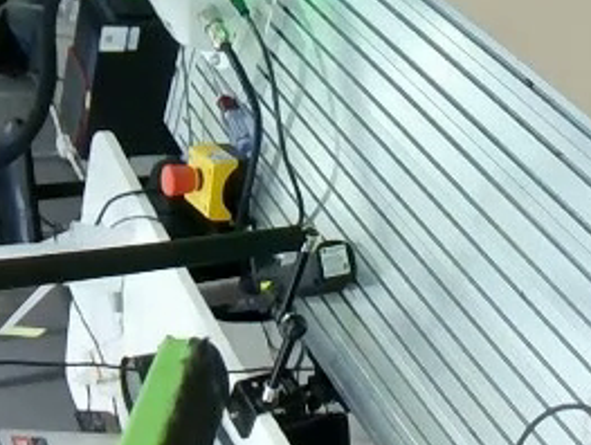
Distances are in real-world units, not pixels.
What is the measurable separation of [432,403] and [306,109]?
0.34 meters

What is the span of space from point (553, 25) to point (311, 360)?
57.3 cm

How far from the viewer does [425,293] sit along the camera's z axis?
29.25 inches

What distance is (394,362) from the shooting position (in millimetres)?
796

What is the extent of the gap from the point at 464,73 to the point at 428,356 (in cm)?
26.8

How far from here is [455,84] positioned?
672 millimetres

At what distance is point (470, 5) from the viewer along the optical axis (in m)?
0.46

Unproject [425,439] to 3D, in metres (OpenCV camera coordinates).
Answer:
(0.123, 0.214, 0.770)

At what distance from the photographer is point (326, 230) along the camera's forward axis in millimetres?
875

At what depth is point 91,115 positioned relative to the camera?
2.34 meters

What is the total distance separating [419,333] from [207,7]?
0.44 meters

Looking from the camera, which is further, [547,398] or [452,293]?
[452,293]

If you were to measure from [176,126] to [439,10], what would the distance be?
0.61 m

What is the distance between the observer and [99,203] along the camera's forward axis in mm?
1200

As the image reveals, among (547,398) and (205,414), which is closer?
(205,414)

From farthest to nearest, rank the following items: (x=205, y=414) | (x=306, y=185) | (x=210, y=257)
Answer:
(x=306, y=185), (x=210, y=257), (x=205, y=414)

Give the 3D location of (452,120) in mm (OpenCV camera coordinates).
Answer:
(134, -86, 679)

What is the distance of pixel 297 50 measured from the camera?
880 millimetres

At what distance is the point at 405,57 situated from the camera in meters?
0.72

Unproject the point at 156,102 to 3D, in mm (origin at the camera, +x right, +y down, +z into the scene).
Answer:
(-419, -351, 2383)

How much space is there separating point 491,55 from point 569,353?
24.5cm

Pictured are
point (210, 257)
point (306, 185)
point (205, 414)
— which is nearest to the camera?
point (205, 414)
